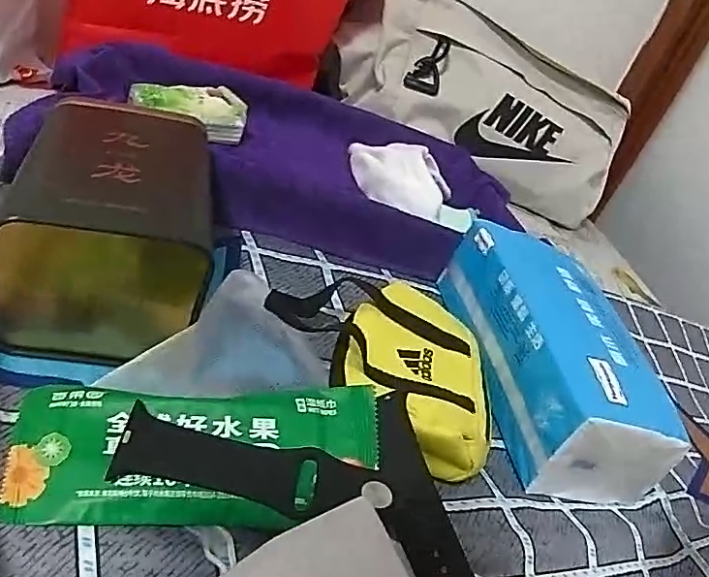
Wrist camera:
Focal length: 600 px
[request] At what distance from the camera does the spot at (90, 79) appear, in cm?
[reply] 36.0 cm
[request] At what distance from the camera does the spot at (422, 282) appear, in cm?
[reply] 37.2 cm
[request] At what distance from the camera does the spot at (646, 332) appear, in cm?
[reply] 48.2 cm
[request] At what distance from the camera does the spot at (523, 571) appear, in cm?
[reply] 21.6 cm
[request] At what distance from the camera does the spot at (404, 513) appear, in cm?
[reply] 19.6 cm
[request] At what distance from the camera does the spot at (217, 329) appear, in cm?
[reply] 23.0 cm
